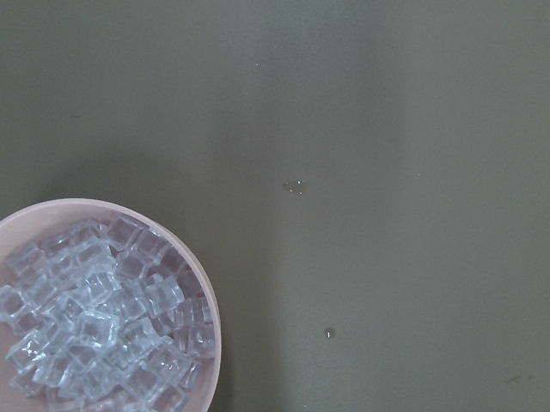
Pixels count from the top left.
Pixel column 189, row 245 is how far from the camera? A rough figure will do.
366 mm
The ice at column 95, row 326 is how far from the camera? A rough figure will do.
302 mm
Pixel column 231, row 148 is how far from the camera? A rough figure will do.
363 mm
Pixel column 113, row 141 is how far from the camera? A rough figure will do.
370 mm
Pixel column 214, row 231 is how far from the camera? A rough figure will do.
364 mm
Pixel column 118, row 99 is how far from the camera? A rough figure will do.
370 mm
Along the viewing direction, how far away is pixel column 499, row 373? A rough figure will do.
348 mm
